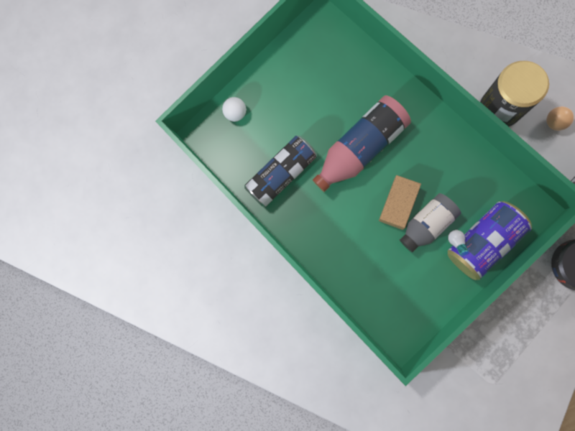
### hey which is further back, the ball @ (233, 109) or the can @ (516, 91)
The ball

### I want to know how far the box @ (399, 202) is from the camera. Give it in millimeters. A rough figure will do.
Approximately 767 mm

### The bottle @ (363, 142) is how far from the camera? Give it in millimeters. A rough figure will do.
Approximately 753 mm

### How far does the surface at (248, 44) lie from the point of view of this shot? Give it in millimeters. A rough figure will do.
Approximately 814 mm

